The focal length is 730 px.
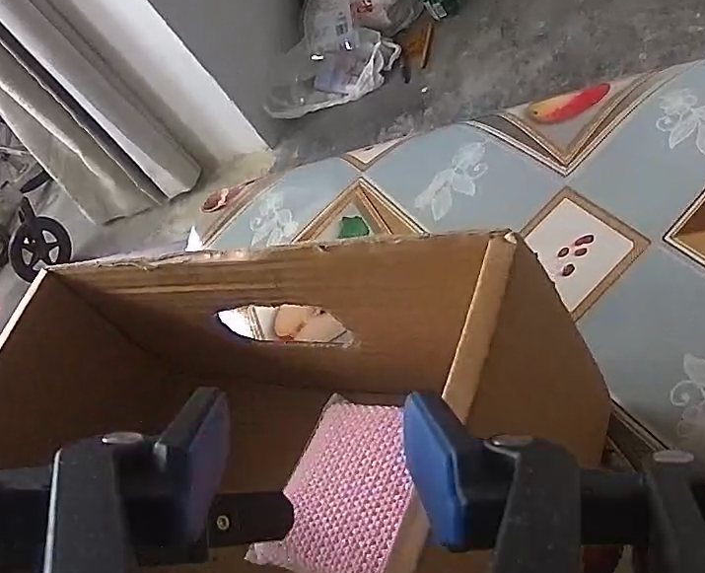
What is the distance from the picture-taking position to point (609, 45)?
122.6cm

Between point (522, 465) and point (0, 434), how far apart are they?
35.8 centimetres

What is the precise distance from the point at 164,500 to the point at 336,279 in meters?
0.210

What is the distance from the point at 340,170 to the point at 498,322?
331 millimetres

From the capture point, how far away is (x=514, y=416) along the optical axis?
22.6 centimetres

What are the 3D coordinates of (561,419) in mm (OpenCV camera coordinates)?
(75, 48, 256)

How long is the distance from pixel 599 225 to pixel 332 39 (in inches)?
53.79

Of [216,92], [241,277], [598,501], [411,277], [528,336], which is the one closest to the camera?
[598,501]

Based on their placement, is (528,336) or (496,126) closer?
(528,336)

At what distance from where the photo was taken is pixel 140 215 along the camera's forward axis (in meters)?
1.779

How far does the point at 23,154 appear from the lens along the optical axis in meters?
1.792

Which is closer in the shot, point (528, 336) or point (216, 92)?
point (528, 336)

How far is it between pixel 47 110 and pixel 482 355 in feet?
5.109

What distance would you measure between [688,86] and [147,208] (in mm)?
1552

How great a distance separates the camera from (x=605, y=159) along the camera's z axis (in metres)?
0.399

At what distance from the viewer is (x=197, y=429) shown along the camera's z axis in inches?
4.31

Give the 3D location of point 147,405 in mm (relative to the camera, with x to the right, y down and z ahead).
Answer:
(-129, 77, 454)

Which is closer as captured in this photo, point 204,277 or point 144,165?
point 204,277

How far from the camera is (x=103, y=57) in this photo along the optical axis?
1.509 meters

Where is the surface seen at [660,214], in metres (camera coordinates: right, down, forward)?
(0.159, -0.035, 0.356)

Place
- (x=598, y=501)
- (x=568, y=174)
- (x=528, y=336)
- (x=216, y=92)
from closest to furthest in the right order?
(x=598, y=501), (x=528, y=336), (x=568, y=174), (x=216, y=92)

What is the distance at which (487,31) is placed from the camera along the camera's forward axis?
1471 millimetres

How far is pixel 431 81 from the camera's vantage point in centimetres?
146.1
